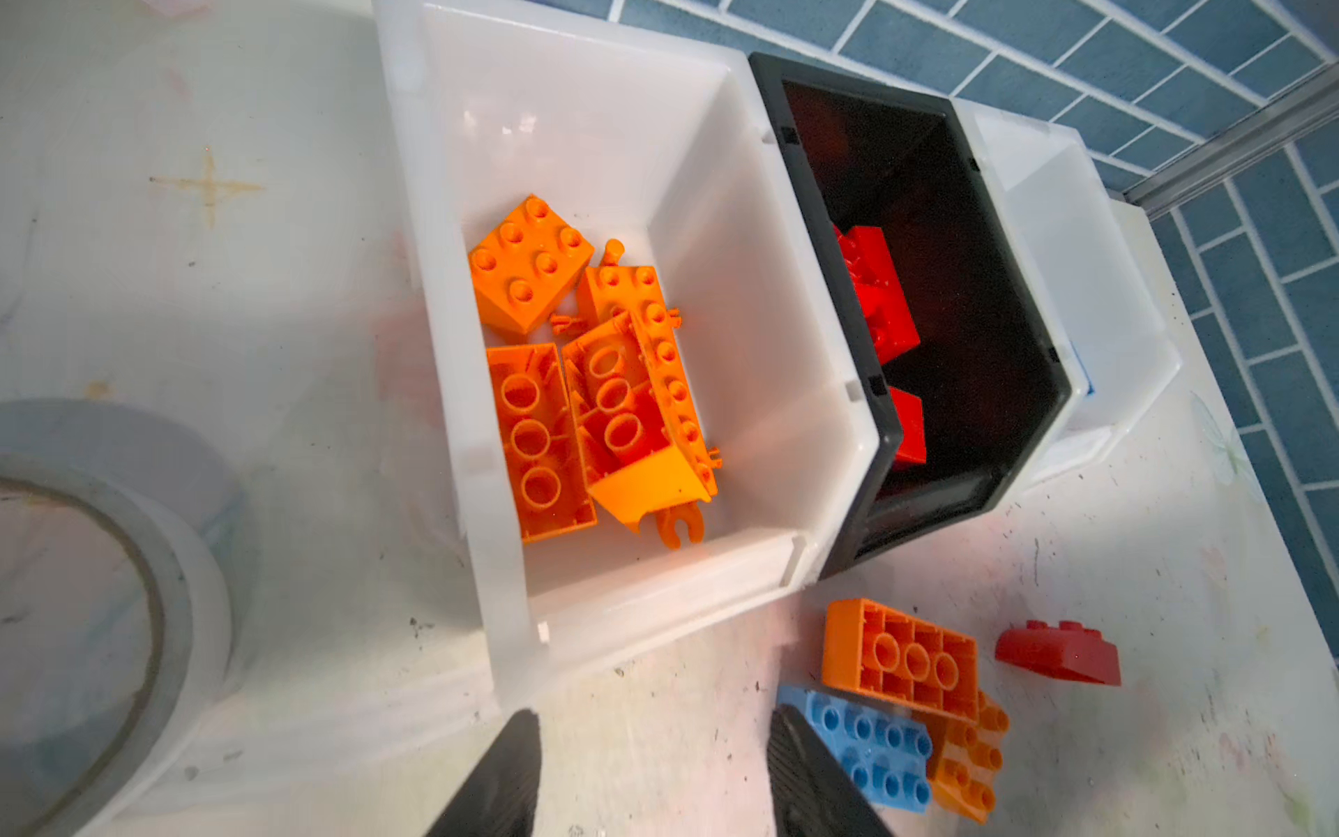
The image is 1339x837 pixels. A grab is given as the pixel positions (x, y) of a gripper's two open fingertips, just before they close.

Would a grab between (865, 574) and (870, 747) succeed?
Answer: Yes

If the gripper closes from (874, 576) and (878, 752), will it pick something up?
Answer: Yes

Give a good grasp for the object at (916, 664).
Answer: [[860, 726], [867, 590]]

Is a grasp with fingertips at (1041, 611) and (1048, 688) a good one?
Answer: Yes

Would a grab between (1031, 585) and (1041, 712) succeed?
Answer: Yes

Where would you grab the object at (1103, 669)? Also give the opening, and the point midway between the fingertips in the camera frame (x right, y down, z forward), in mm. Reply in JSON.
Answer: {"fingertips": [[1034, 601], [1041, 696]], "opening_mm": 47, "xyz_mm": [211, 102, 258]}

